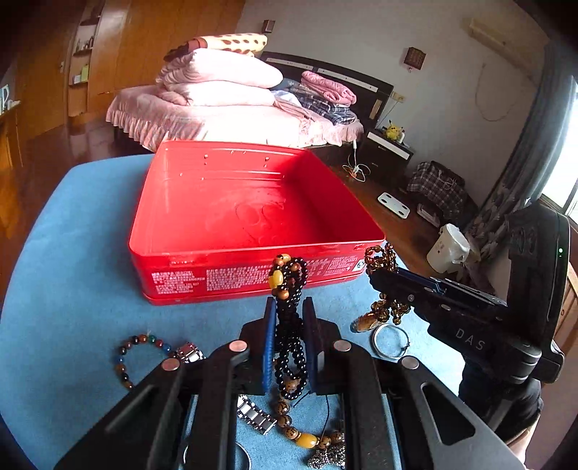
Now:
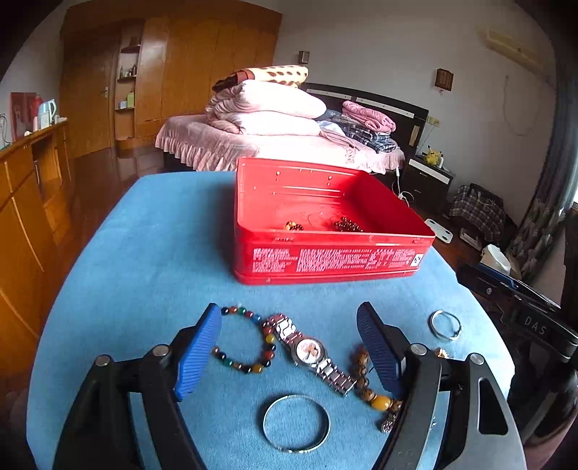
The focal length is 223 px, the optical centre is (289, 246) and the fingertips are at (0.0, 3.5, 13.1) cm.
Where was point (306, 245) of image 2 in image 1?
[210, 266]
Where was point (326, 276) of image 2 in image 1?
[245, 292]
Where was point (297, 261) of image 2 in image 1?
[205, 281]
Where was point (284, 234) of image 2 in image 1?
[181, 256]
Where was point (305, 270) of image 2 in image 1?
[217, 289]
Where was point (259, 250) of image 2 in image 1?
[157, 274]
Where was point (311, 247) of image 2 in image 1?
[218, 267]
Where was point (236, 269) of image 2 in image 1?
[143, 289]
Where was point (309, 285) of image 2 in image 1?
[226, 302]
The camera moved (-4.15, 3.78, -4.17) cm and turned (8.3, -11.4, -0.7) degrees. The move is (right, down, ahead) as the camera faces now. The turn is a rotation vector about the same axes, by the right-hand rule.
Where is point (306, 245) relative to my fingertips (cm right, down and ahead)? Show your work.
Match in image 1: (210, 266)
Lens distortion: small
Corrected for the turn = (210, 266) rotated by (-8.3, 11.4, 0.7) degrees = (256, 297)
Disparity in y = 297 − 245 = 52 px
Pixels from centre = 297 − 246 = 51 px
Depth = (focal length × move down − pixels from centre × move ahead) / disparity = (223 × 3.78 − 51 × (-4.17)) / 52 = (842.94 − (-212.67)) / 52 = 1055.61 / 52 = 20.3 cm
Right of the camera = (x − centre x) × depth / focal length = (306 − 289) × 20.3 / 223 = 1.5 cm
Down from the camera = (y − centre y) × depth / focal length = (245 − 246) × 20.3 / 223 = -0.1 cm
From the fingertips = (right, down, depth) − fingertips = (1.5, -0.1, 20.3) − (0.0, 3.5, 13.1) = (1.5, -3.6, 7.2) cm
Is that point where the fingertips would close? no
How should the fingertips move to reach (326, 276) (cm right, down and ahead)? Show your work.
Match in image 1: (245, 292)
Lens distortion: small
Corrected for the turn = (245, 292) rotated by (-8.3, 11.4, 0.7) degrees = (288, 325)
Disparity in y = 325 − 276 = 49 px
Pixels from centre = 325 − 246 = 79 px
Depth = (focal length × move down − pixels from centre × move ahead) / disparity = (223 × 3.78 − 79 × (-4.17)) / 49 = (842.94 − (-329.43)) / 49 = 1172.37 / 49 = 23.9 cm
Right of the camera ≈ 4.1 cm
Down from the camera ≈ 3.3 cm
From the fingertips = (right, down, depth) − fingertips = (4.1, 3.3, 23.9) − (0.0, 3.5, 13.1) = (4.1, -0.2, 10.8) cm
Is that point where the fingertips would close? no
